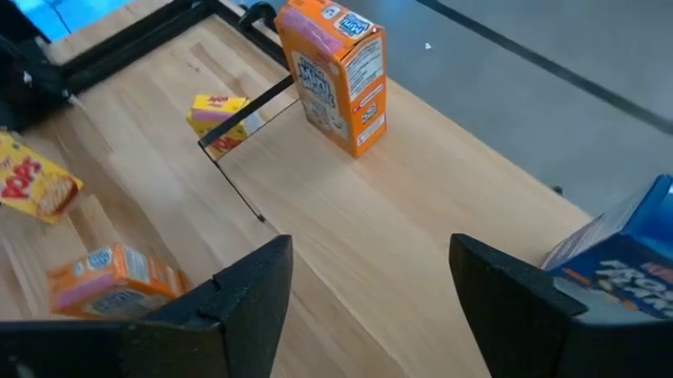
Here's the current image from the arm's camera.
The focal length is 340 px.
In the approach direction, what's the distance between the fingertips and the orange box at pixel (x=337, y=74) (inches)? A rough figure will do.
6 inches.
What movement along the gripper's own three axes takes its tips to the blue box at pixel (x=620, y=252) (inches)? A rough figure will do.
5 inches right, 1 inch down and 2 inches forward.
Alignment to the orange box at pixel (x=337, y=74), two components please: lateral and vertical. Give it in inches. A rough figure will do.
1 inch left and 2 inches up.
